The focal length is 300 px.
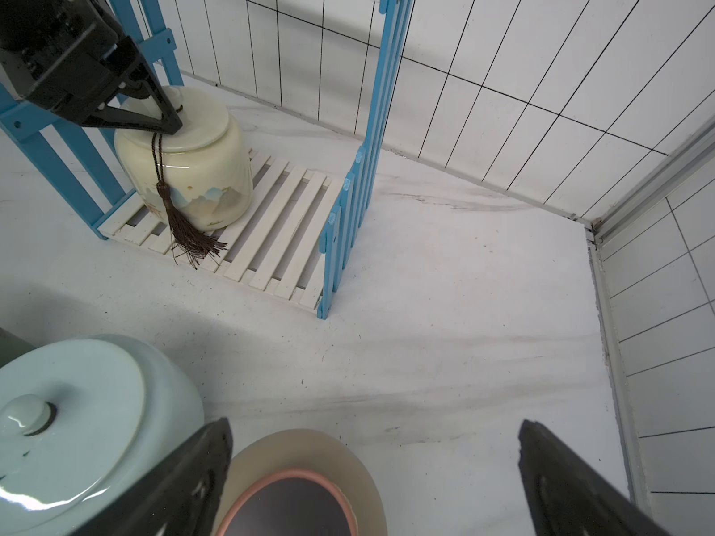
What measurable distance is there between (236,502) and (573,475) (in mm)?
157

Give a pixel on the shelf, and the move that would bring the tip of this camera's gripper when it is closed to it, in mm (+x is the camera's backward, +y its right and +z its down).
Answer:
(282, 223), offset (-339, -112, -111)

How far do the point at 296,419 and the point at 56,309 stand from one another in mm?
278

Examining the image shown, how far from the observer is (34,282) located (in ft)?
1.147

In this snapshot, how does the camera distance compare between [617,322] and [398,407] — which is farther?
[617,322]

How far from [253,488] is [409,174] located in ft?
1.606

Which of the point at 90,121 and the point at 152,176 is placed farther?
the point at 152,176

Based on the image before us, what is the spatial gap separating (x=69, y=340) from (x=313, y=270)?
0.762 feet

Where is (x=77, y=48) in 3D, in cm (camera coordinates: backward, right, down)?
(-21.2, -18.6, -13.7)

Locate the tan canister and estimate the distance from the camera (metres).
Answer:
(300, 447), 0.193 metres

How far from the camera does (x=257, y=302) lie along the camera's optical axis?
1.213 feet

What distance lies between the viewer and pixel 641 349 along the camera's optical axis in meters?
0.426

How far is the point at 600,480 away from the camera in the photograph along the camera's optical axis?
0.065 metres

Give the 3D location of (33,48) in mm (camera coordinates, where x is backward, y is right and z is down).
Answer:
(-213, -214, -136)

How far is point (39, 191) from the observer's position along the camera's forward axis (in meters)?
0.413

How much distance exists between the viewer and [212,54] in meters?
0.588

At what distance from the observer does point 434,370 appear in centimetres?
35.5

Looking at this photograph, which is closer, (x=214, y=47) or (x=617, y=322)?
(x=617, y=322)

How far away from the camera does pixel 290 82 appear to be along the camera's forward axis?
0.582 meters
